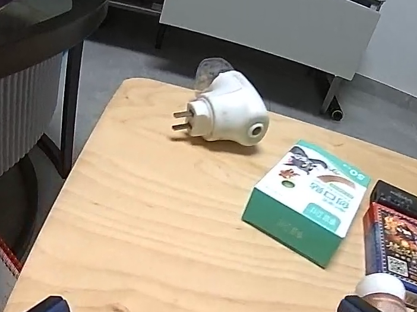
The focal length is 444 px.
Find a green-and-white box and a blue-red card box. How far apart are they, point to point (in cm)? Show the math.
Green-and-white box: pixel (303, 201), depth ≈ 29.7 cm
Blue-red card box: pixel (405, 255), depth ≈ 30.2 cm
Difference in the image plane ≈ 9.0 cm
Depth difference = 30.2 − 29.7 = 0.5 cm
Total distance = √(difference in the image plane² + depth difference²) = √(9.0² + 0.5²) = 9.0 cm
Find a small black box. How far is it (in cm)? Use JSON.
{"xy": [396, 201], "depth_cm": 35.4}
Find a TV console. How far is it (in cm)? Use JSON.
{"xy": [266, 3], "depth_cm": 113.2}
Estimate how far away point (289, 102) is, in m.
1.444
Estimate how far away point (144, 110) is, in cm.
39.5
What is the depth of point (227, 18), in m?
1.175
